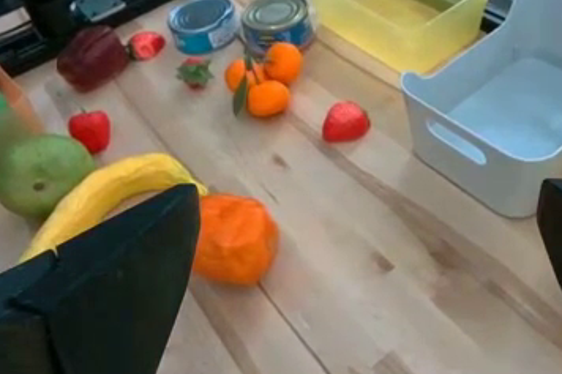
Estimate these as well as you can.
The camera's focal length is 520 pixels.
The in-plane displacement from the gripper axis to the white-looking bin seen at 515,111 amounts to 15.9 cm to the right and 10.4 cm down.
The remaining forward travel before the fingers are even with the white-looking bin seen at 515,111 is 36.0 cm.
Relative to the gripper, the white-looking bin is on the right.
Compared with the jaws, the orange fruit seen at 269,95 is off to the left.
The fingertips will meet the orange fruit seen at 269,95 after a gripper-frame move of 7.4 cm to the left, 9.8 cm down and 38.8 cm forward.
